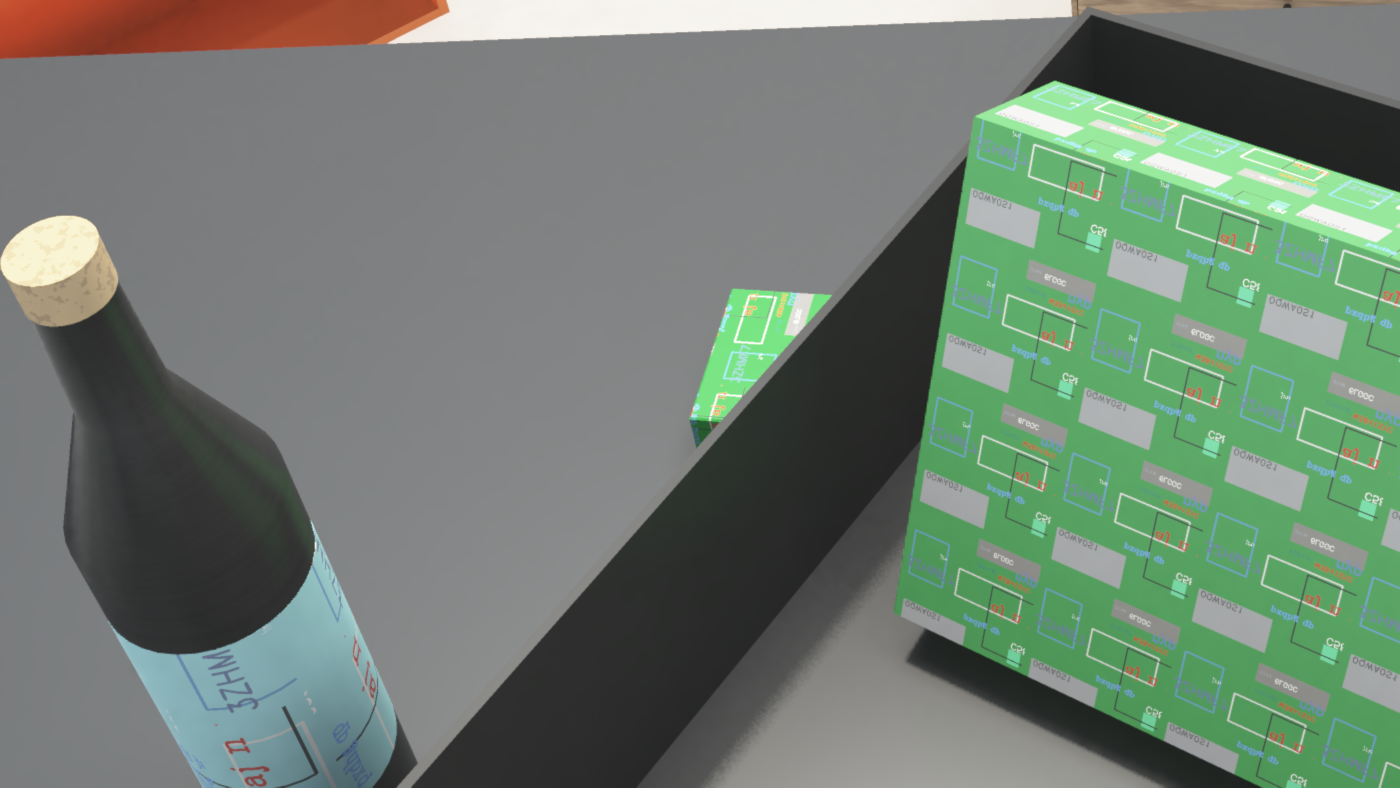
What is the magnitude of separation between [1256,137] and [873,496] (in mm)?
216

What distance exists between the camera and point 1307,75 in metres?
0.930

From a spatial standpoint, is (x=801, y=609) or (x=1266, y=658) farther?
(x=801, y=609)

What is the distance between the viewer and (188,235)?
1163 mm

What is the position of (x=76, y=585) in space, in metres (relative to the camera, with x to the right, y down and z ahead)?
(-0.269, 0.083, 1.017)

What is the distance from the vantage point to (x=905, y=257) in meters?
0.918

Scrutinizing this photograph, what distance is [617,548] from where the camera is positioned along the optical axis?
822 mm

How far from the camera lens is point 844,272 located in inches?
42.15

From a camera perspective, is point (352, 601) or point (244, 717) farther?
point (352, 601)

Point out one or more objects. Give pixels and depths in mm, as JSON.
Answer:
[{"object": "bottle", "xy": [200, 547], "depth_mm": 755}]

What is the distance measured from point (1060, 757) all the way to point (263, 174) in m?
0.532

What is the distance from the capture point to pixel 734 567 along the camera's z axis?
89.5cm

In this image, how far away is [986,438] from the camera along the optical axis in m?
0.848

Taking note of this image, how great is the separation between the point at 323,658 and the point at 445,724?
0.414 ft

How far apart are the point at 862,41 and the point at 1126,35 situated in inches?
9.07

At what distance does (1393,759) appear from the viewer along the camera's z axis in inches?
31.04

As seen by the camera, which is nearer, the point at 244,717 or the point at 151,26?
the point at 244,717

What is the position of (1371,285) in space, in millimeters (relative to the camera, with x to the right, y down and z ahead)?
(211, -34, 739)
